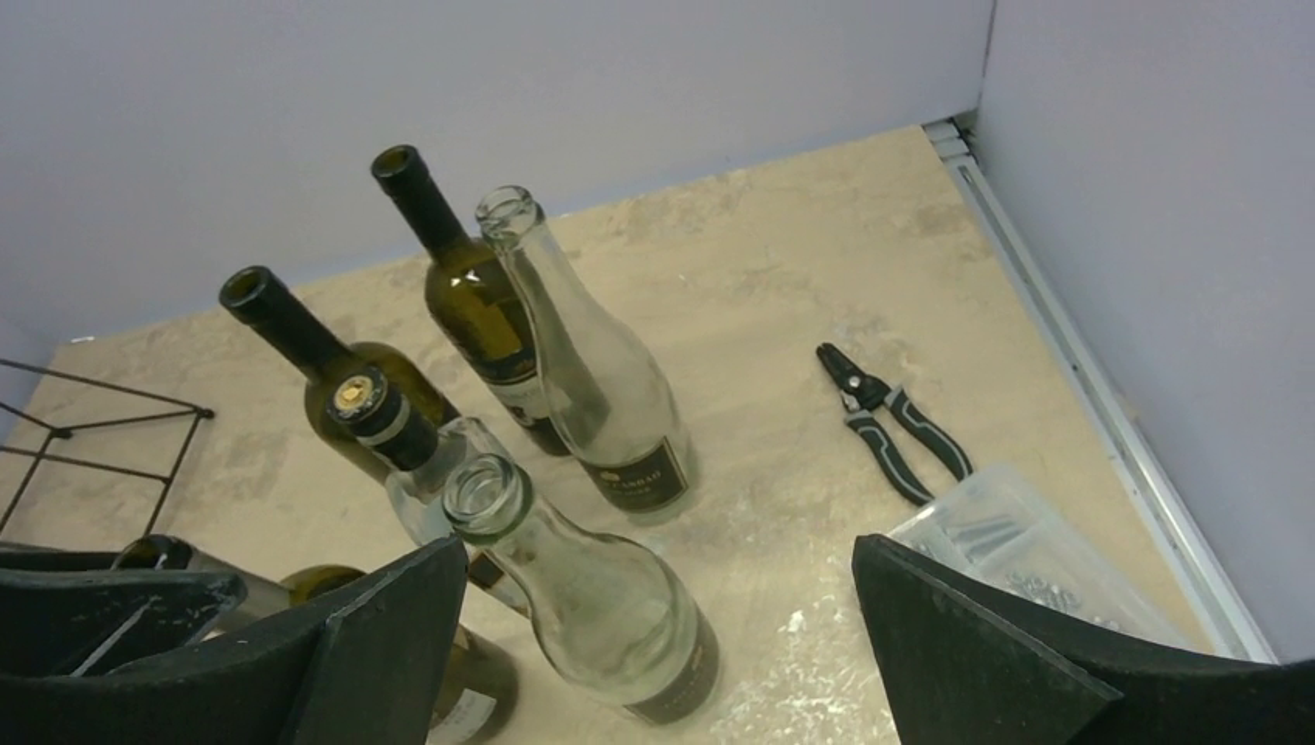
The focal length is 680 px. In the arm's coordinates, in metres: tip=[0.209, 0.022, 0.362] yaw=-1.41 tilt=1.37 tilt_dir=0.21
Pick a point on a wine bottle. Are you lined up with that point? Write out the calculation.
Wine bottle: pixel (614, 412)
Going straight down, the gripper lands: below the image
Gap right in the image: about -0.080 m
Gap up in the image: about 0.178 m
Image right, in the arm's axes = (cos(yaw), sin(yaw)) = (cos(-1.41), sin(-1.41)) = (0.160, -0.987)
Image up, in the arm's axes = (-sin(yaw), cos(yaw)) = (0.987, 0.160)
Move = gap right * image right + gap up * image up = -0.080 * (0.160, -0.987) + 0.178 * (0.987, 0.160) = (0.163, 0.107) m
New position = tip + move = (0.209, 0.022) + (0.163, 0.107) = (0.372, 0.129) m
Length of the move = sqrt(0.163^2 + 0.107^2) = 0.195 m
Lined up (within 0.02 m)? 0.195 >= 0.02, so no
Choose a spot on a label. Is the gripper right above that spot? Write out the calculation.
Label: pixel (641, 485)
Going straight down, the gripper lands: below the image
Gap right in the image: about -0.084 m
Gap up in the image: about 0.166 m
Image right, in the arm's axes = (cos(yaw), sin(yaw)) = (cos(-1.41), sin(-1.41)) = (0.160, -0.987)
Image up, in the arm's axes = (-sin(yaw), cos(yaw)) = (0.987, 0.160)
Move = gap right * image right + gap up * image up = -0.084 * (0.160, -0.987) + 0.166 * (0.987, 0.160) = (0.150, 0.109) m
New position = tip + move = (0.209, 0.022) + (0.150, 0.109) = (0.359, 0.131) m
Length of the move = sqrt(0.150^2 + 0.109^2) = 0.185 m
Lined up (within 0.02 m)? 0.185 >= 0.02, so no
